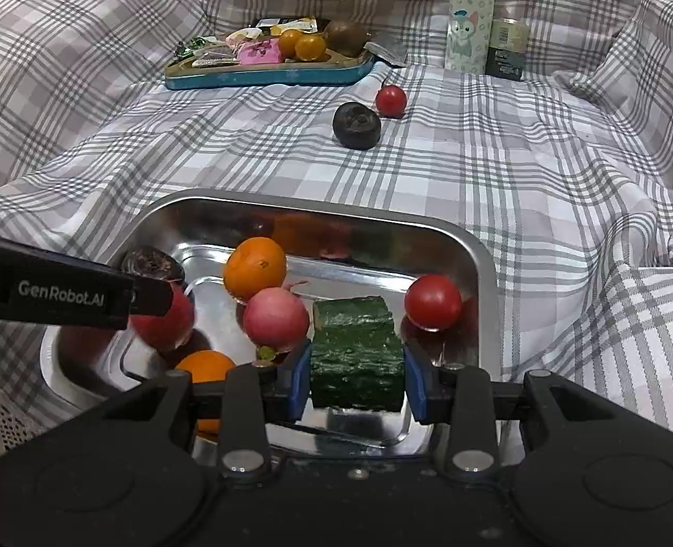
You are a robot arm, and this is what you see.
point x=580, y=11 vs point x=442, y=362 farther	point x=580, y=11
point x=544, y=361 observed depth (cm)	19
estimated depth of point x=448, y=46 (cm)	50
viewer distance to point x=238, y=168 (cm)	33
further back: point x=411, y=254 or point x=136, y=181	point x=136, y=181
